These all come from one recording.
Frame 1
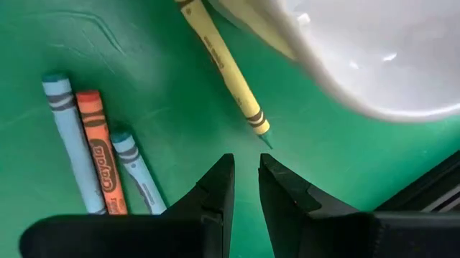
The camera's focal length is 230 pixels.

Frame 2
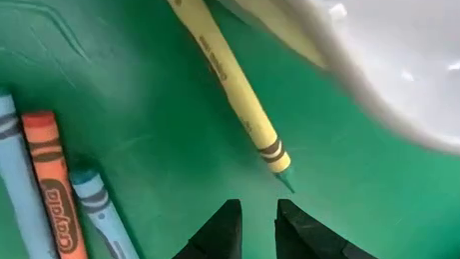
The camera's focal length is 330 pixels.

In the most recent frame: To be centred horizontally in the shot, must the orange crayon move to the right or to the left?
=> right
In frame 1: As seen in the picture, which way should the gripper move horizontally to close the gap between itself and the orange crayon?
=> left
